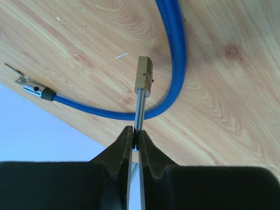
farther from lens, the small brass padlock at 143,76 or the point at 129,64: the point at 129,64
distance camera to the point at 223,46: 136 mm
the point at 229,121 depth from viewpoint: 216 mm
closest between the point at 190,99 and the point at 274,85: the point at 274,85
farther from viewpoint the point at 195,133 vs the point at 224,21: the point at 195,133
